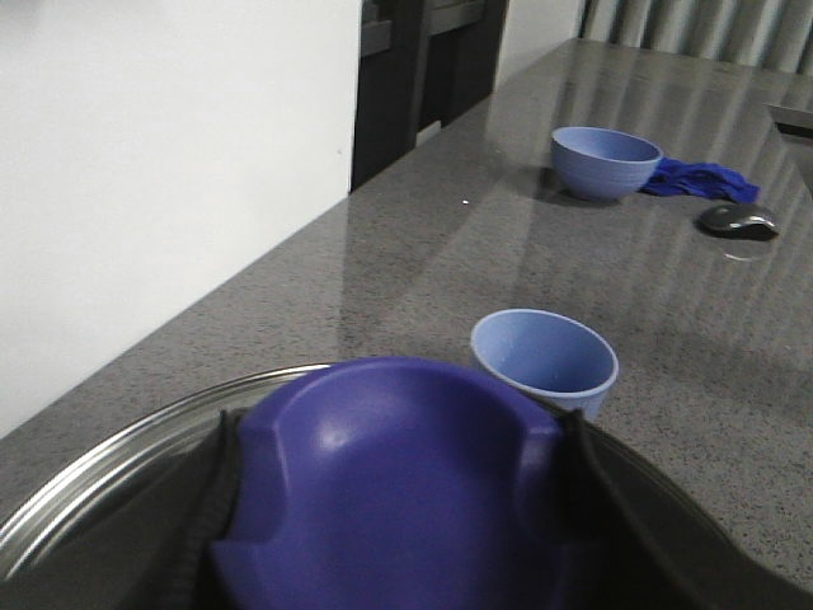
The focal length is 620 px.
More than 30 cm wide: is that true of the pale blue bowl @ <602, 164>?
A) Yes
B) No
B
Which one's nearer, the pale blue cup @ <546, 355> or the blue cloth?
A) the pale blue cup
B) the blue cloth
A
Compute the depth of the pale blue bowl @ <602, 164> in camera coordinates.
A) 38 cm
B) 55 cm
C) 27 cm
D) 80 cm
D
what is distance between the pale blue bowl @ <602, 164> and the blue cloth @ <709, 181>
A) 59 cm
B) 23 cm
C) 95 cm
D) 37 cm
B
